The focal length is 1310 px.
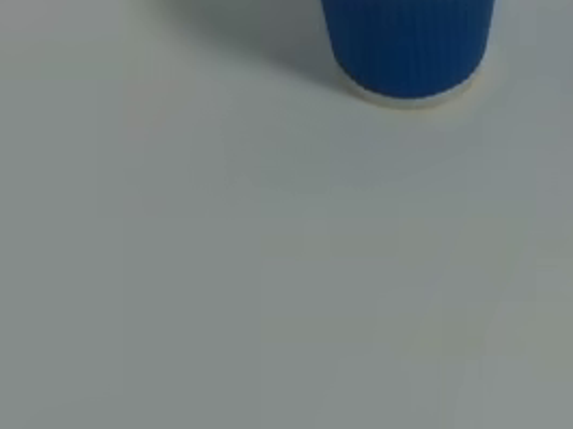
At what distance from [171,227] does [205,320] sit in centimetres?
4.0

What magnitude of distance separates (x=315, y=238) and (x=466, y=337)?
61 mm

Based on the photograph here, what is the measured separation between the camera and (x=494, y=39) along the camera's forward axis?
0.477 m

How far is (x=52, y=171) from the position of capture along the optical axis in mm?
443

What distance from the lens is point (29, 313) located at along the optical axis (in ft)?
1.323

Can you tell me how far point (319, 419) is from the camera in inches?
14.54

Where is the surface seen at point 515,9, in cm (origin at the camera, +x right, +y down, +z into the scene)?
(8.5, -7.6, 48.8)

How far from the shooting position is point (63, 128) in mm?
457

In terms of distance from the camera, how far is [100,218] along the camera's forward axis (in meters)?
0.428

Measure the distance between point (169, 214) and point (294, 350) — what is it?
69 mm

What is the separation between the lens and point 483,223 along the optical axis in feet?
1.367

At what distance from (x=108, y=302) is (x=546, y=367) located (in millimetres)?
134

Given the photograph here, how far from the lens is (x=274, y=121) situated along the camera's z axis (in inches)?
17.85

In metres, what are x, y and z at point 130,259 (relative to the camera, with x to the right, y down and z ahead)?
(-0.049, 0.014, 0.415)

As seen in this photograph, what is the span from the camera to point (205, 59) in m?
0.477

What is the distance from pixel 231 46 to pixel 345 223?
95 mm

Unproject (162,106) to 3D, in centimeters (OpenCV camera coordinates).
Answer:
(-4.2, -3.7, 46.1)

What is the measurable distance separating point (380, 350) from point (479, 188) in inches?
2.91
